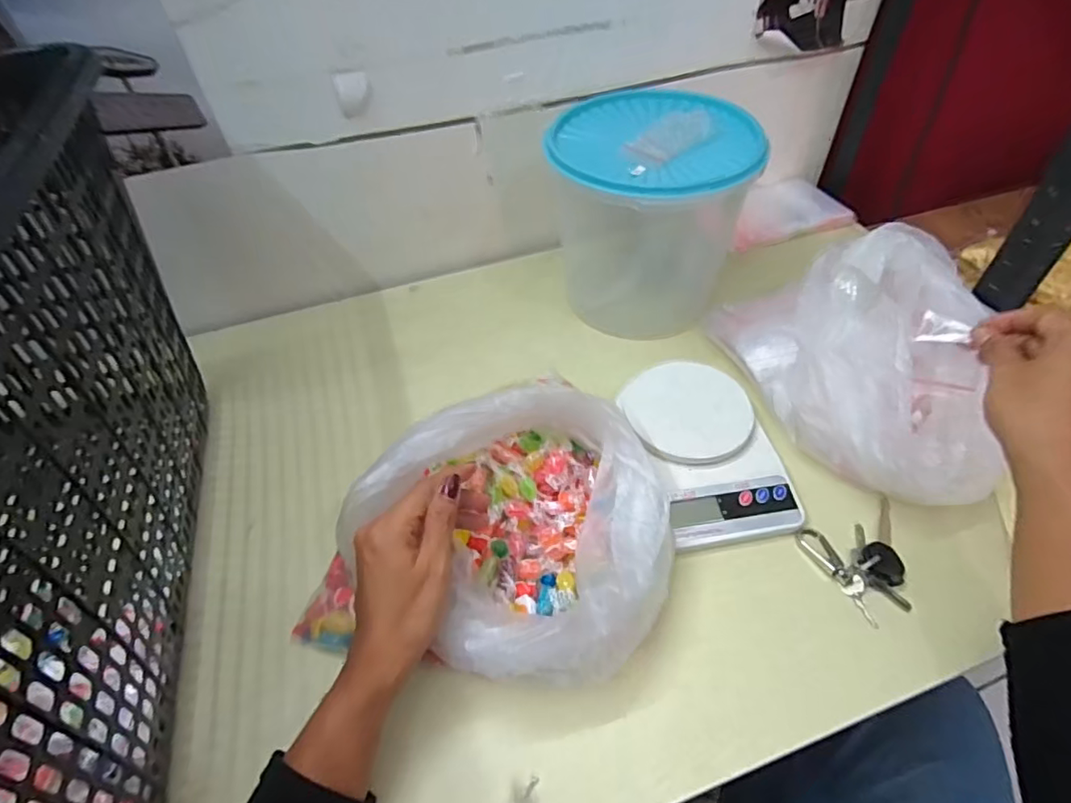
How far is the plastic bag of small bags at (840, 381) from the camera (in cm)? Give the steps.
Edges: (815, 260), (984, 500)
Real size ~ 26.3 cm
Apparent size = sqrt((984 - 815)**2 + (500 - 260)**2) = 294 px
Focal length ~ 550 px
Distance from the camera = focal length * real size / apparent size = 550 * 26.3 / 294 = 49.2 cm
